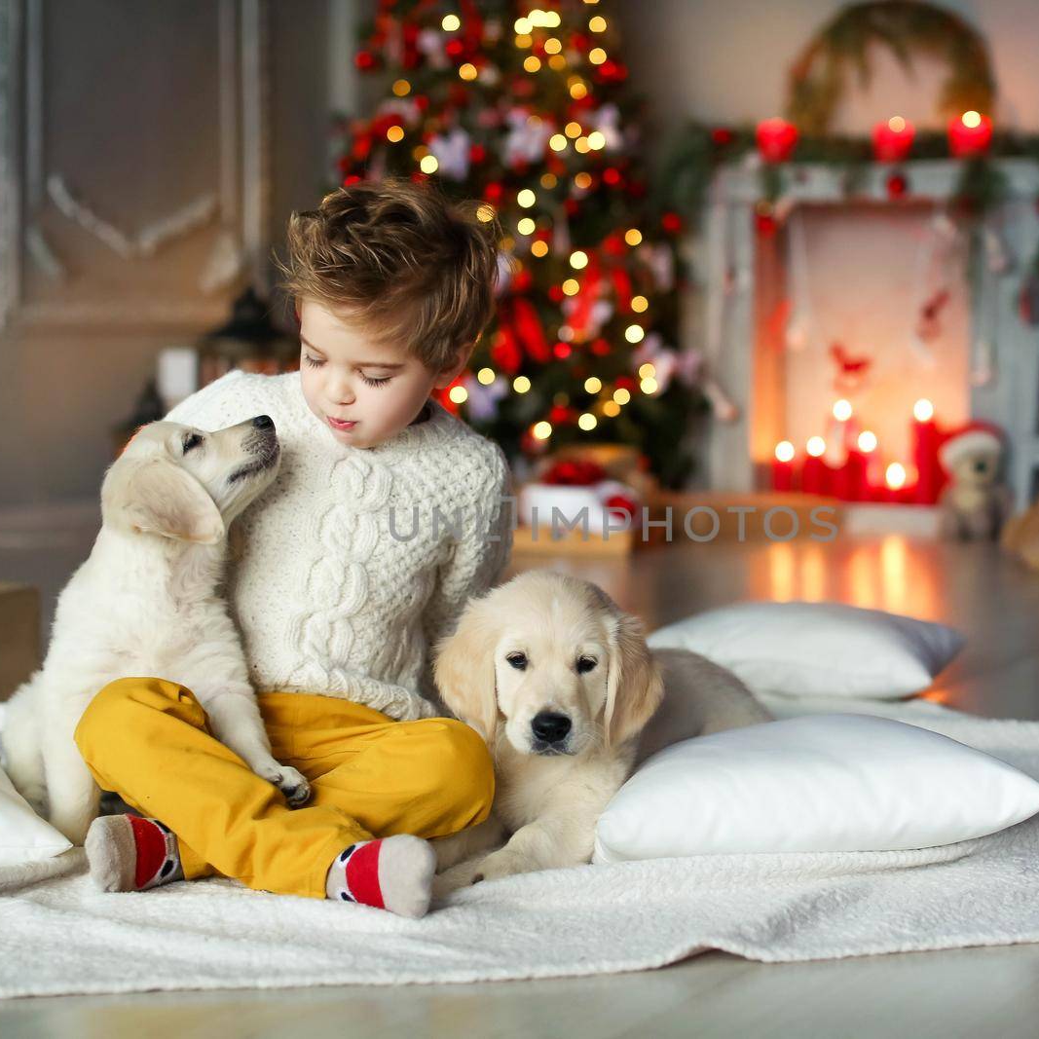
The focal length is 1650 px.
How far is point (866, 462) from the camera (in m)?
6.395
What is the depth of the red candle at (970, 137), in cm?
595.7
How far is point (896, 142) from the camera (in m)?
6.027
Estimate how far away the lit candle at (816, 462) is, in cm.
641.0
